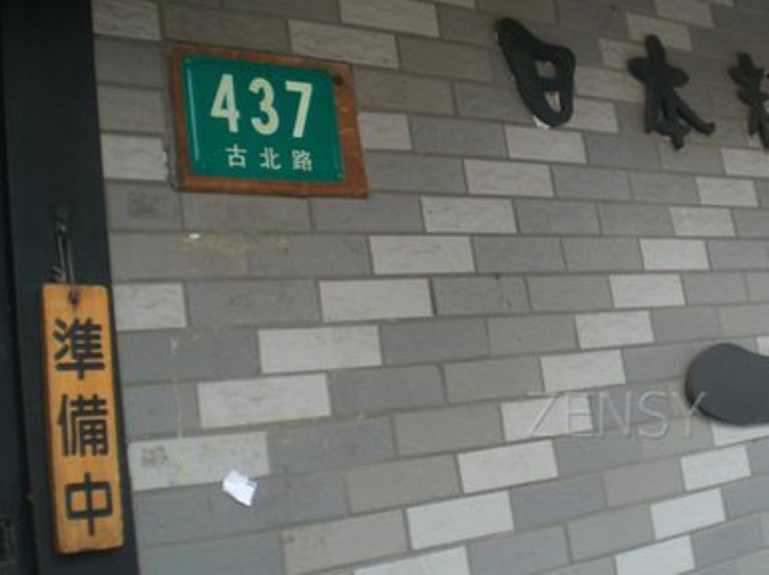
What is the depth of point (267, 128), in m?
1.51
